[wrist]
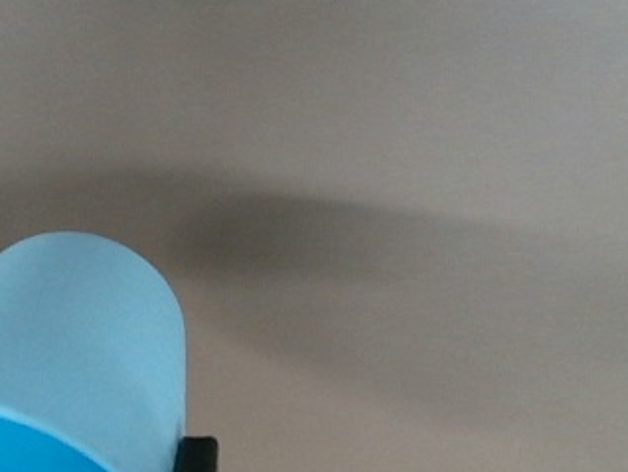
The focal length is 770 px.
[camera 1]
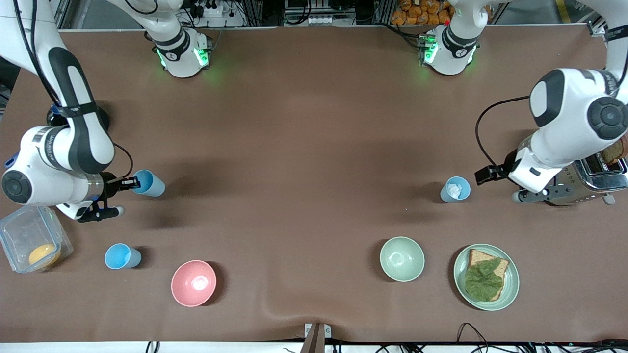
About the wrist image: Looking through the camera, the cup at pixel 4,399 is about 12.8 cm away.
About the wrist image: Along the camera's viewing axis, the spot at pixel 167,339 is 18.6 cm out.
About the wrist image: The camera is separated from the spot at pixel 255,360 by 26.7 cm.
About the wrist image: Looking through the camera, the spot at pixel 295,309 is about 25.6 cm away.
